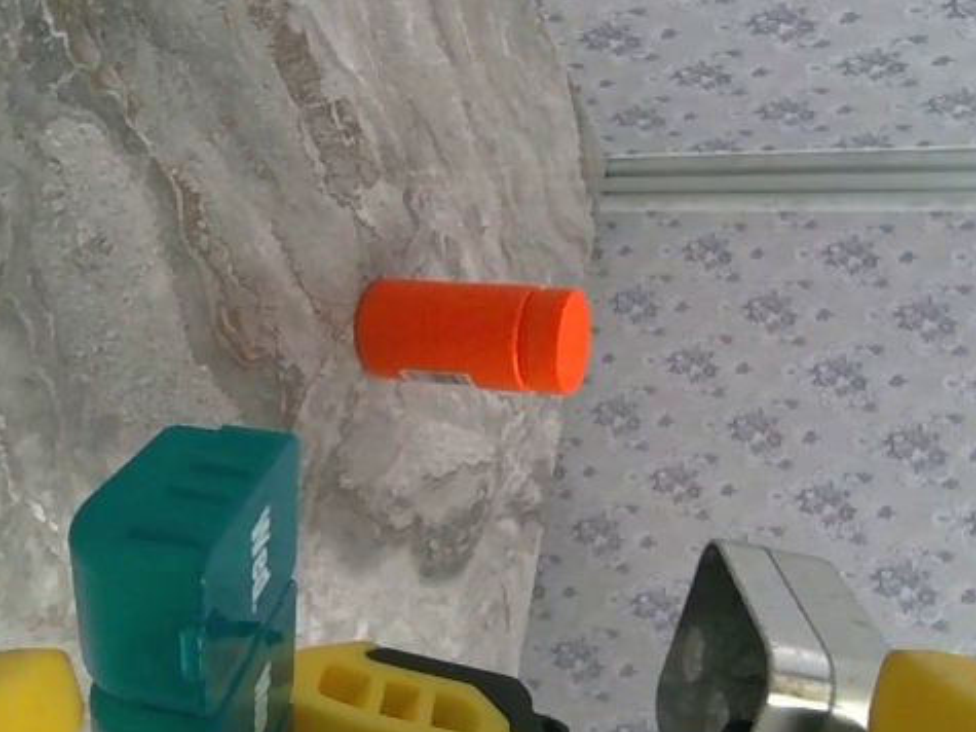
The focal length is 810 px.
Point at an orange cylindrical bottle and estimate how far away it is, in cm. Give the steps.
Position in the image: (473, 336)
Endpoints: (354, 327), (589, 344)
Apparent span = sqrt((589 - 354)^2 + (344 - 327)^2) = 236 px
Physical span: about 11.9 cm
Distance from the camera = focal length * physical span / apparent span = 810 * 11.9 / 236 = 40.8 cm
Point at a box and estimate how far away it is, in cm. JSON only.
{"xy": [185, 659], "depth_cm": 10.4}
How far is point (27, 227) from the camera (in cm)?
24.4
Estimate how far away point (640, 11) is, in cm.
61.3
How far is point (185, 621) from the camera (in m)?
0.10
